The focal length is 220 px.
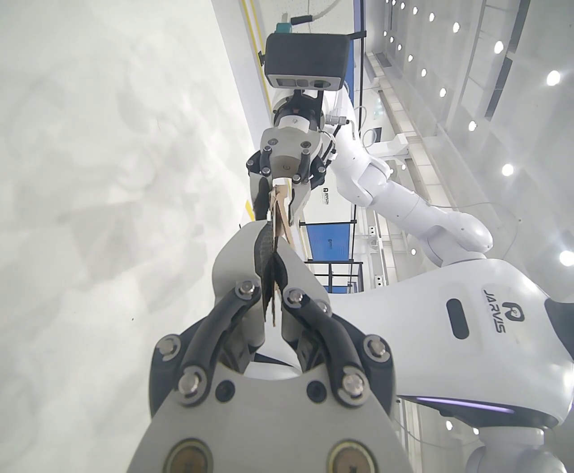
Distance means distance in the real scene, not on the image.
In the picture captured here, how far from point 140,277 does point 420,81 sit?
7.23 m

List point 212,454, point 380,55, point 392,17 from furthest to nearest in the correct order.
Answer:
point 380,55 > point 392,17 > point 212,454

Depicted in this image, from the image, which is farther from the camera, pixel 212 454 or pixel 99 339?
pixel 99 339

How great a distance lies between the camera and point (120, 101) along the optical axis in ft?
0.78

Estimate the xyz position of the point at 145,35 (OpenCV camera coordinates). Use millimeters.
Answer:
(-174, -278, 267)

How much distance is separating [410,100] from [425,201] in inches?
265.70

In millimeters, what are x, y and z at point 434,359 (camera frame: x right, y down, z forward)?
(269, 201, 344)

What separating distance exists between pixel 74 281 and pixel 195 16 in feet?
1.60

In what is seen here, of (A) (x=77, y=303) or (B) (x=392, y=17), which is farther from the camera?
(B) (x=392, y=17)

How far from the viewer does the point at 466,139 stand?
4.03 meters

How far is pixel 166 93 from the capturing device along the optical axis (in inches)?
12.22

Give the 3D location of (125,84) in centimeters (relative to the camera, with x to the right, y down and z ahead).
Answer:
(-17.9, -18.8, 24.4)

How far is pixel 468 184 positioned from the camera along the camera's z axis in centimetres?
404.4

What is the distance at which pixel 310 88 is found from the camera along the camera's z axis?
19.2 centimetres

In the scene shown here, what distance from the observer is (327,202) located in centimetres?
398.7

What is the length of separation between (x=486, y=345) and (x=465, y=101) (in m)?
5.72

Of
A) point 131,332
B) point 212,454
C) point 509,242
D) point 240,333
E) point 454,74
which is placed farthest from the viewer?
point 454,74

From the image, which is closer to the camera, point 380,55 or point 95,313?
point 95,313

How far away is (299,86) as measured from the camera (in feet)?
0.63

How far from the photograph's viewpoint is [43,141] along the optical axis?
0.17 metres

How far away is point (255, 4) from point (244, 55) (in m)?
0.61

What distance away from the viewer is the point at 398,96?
5576mm

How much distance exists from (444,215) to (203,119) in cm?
58.7
